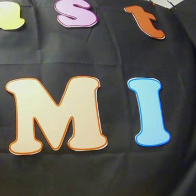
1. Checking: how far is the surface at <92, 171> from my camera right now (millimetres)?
625 mm
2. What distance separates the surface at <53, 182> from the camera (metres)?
0.572 m
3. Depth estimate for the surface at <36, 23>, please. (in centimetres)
73.7 cm
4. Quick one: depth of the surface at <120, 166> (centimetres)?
66.3 cm
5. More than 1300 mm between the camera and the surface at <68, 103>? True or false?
False
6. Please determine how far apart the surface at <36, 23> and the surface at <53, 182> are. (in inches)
30.7 in
